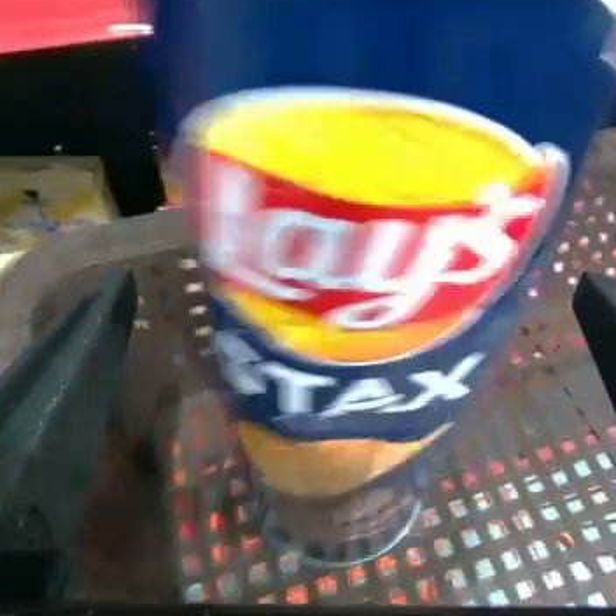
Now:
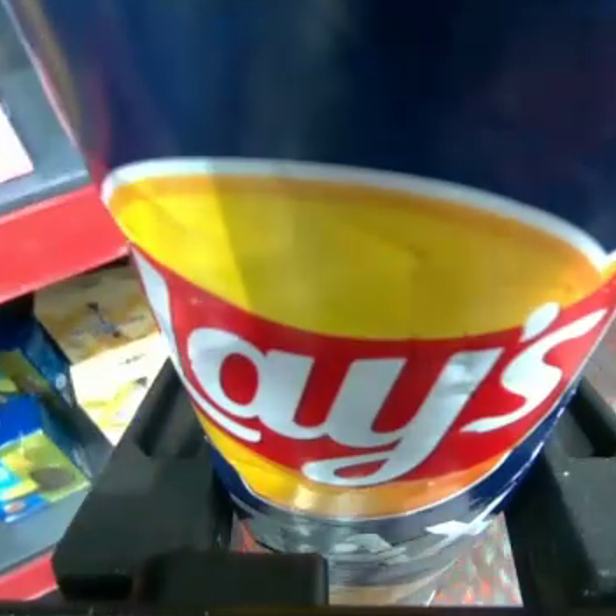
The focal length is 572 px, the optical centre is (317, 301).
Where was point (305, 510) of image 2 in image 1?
moved
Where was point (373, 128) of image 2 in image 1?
moved
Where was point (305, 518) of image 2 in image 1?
moved
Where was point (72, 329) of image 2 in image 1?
[5, 219]
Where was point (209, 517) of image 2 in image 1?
on the gripper
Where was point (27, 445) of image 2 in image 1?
out of view
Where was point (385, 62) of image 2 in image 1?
moved
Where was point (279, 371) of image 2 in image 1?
moved
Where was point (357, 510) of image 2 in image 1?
moved
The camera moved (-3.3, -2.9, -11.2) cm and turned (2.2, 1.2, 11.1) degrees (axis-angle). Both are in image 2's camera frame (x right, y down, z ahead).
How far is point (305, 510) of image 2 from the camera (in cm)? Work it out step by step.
Match in image 1: it moved, so can't triangulate
Depth ≈ 7.1 cm
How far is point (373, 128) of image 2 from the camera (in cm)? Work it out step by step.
Match in image 1: it moved, so can't triangulate
Depth ≈ 3.5 cm
